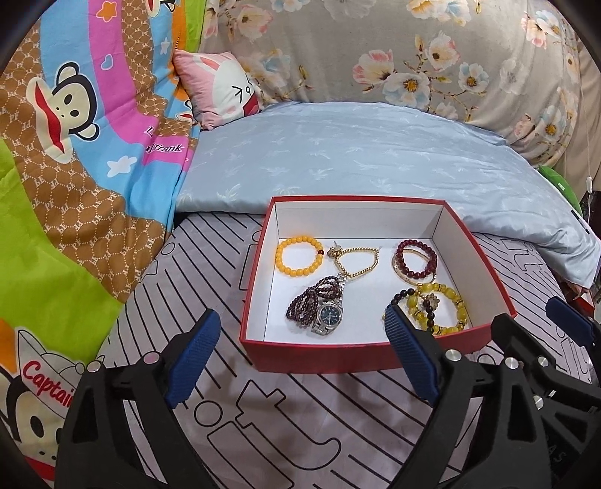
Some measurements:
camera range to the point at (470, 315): 20cm.
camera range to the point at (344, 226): 29cm.
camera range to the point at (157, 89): 47cm.
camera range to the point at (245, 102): 77cm.
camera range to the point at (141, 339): 19cm.
